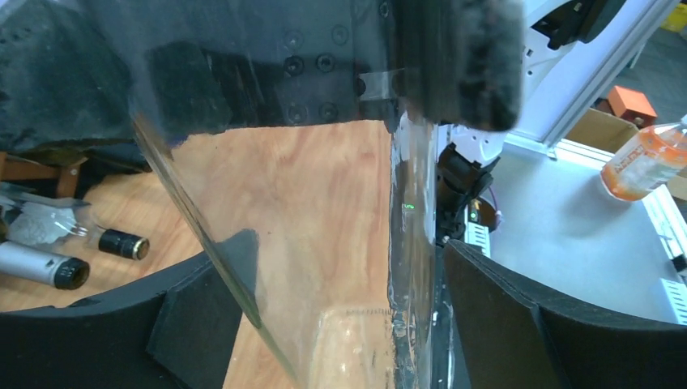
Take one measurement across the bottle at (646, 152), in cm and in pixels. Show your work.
Actual size ≈ 10.8 cm
Endpoints: (635, 135), (666, 182)
Apparent size = sqrt((666 - 635)^2 + (182 - 135)^2) = 56 px
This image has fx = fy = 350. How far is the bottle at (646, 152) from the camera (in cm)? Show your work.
Distance from the camera = focal length * actual size / apparent size = 350 * 10.8 / 56 = 67.5 cm
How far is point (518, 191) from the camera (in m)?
0.73
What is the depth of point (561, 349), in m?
0.07
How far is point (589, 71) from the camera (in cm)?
69.8
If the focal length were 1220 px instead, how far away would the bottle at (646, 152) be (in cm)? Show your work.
Distance from the camera = focal length * actual size / apparent size = 1220 * 10.8 / 56 = 235.3 cm
